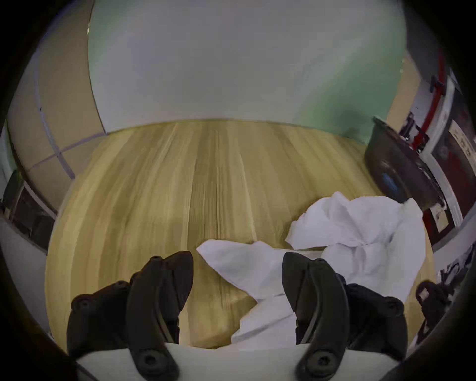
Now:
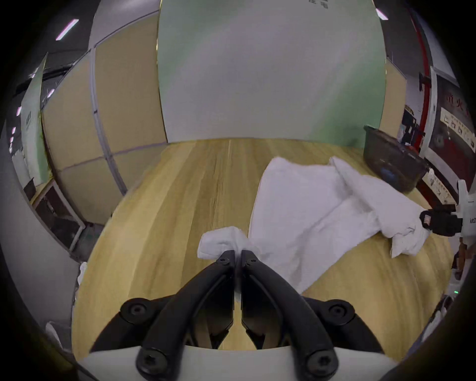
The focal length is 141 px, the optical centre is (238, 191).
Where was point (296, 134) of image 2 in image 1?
[275, 115]
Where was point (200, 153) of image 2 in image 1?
[126, 155]
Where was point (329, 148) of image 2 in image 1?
[320, 141]
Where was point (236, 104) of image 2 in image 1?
[184, 73]
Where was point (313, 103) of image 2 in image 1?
[305, 74]
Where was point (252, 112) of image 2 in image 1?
[209, 84]
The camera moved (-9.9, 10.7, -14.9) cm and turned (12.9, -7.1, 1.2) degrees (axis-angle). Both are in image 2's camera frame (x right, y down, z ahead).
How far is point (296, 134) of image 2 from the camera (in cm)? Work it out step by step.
In image 1: (275, 115)
Lens distortion: too large to triangulate
Estimated depth ~ 56.8 cm
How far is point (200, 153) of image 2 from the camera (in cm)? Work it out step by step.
In image 1: (126, 155)
Lens distortion: too large to triangulate
Estimated depth ~ 44.2 cm
